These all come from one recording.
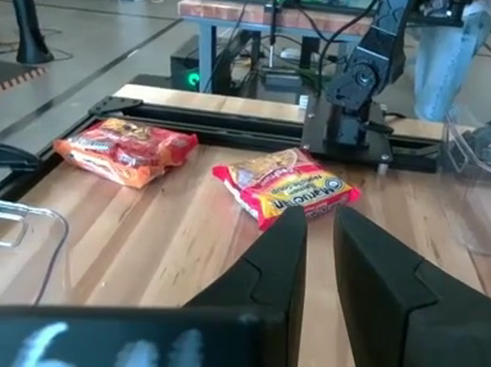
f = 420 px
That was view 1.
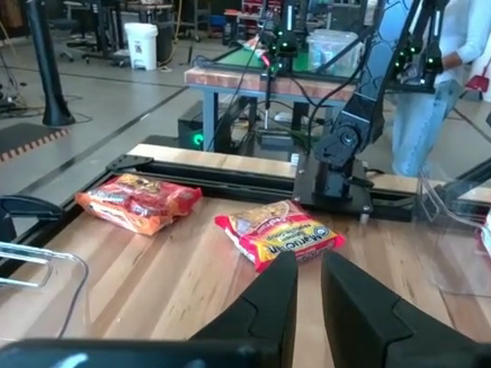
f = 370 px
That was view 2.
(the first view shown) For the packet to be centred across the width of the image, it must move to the right.
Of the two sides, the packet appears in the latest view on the left.
